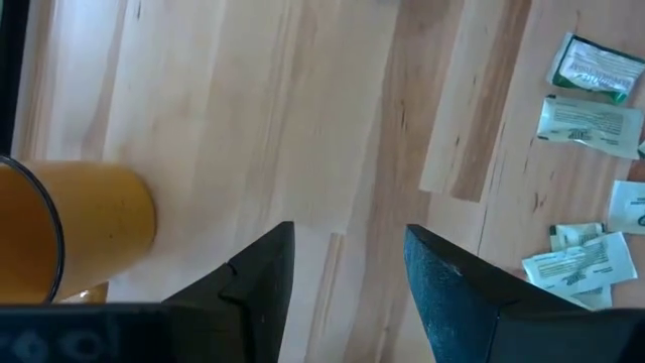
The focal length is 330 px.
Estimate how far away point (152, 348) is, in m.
0.04
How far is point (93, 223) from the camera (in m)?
0.22
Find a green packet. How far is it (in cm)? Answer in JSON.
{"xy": [595, 69], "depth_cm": 21.8}
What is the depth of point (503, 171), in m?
0.23
